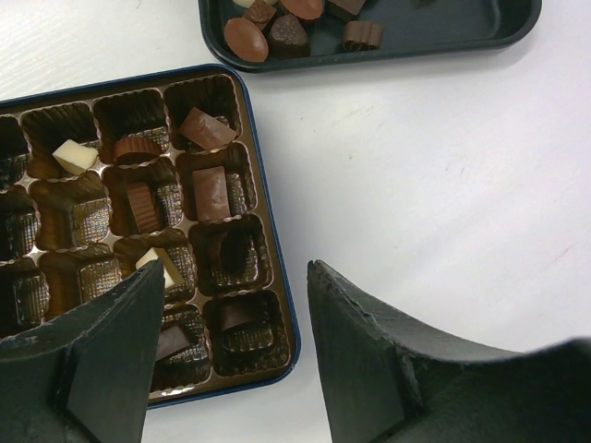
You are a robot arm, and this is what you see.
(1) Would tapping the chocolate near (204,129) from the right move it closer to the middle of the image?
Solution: no
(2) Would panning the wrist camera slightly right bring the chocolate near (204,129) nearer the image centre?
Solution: no
